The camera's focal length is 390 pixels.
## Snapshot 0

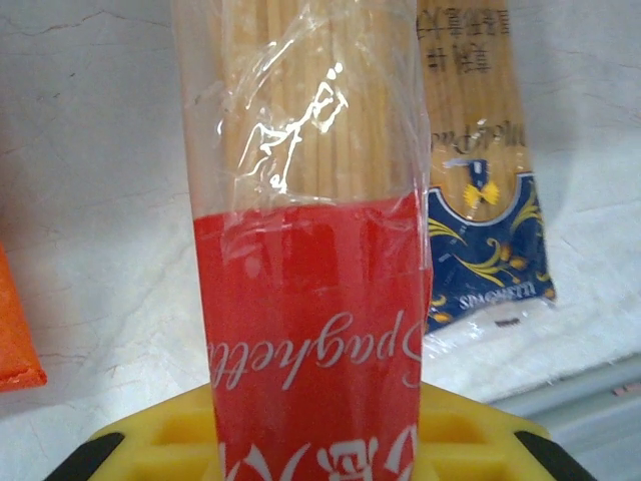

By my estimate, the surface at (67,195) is 178 mm from the camera.
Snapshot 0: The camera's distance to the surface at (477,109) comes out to 188 mm.
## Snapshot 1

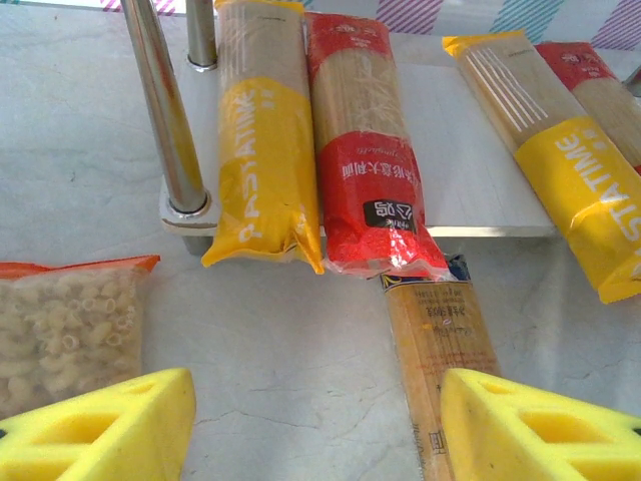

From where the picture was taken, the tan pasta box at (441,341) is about 294 mm away.
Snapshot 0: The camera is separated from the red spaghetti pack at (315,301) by 53 mm.
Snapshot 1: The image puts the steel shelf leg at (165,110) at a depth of 198 mm.
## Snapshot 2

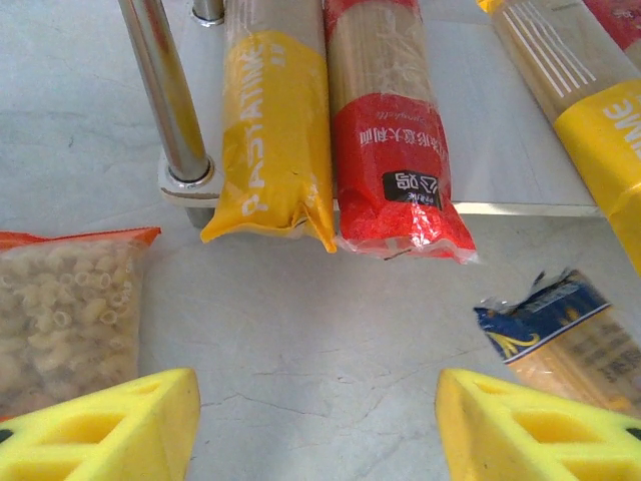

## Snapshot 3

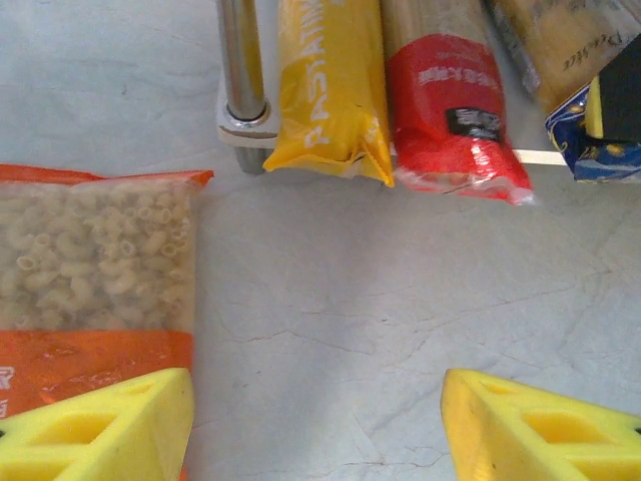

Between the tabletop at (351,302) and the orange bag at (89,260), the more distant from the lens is the tabletop.
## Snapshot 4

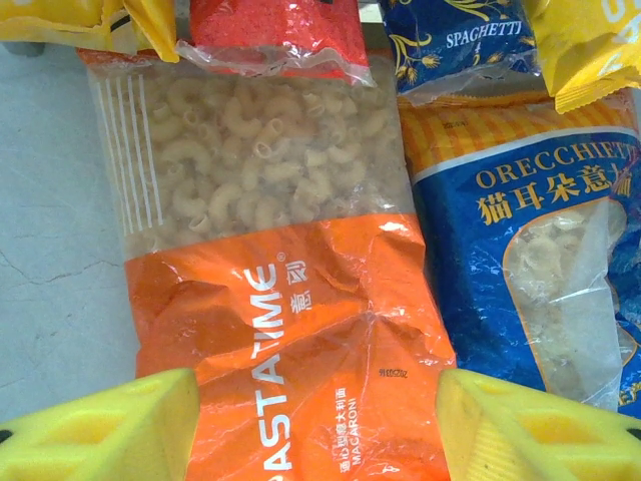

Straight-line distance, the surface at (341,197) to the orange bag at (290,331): 75 mm.
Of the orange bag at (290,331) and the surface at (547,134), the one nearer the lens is the orange bag at (290,331).
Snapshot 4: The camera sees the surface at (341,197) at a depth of 213 mm.
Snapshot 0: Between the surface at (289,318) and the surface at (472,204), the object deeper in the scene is the surface at (472,204).
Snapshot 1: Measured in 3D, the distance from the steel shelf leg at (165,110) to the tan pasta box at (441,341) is 241 mm.
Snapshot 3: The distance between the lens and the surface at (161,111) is 335 mm.
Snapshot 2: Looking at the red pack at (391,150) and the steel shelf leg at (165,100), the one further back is the red pack.
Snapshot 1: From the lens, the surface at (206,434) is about 267 mm away.
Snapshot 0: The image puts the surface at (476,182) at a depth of 187 mm.
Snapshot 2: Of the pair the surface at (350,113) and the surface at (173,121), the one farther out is the surface at (350,113).
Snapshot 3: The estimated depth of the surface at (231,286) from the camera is 281 mm.
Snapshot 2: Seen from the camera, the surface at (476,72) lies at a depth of 334 mm.
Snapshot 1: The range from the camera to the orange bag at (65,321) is 252 mm.
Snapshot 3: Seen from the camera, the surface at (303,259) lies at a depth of 294 mm.
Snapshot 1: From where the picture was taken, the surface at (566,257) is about 387 mm away.
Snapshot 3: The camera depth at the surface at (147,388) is 79 mm.
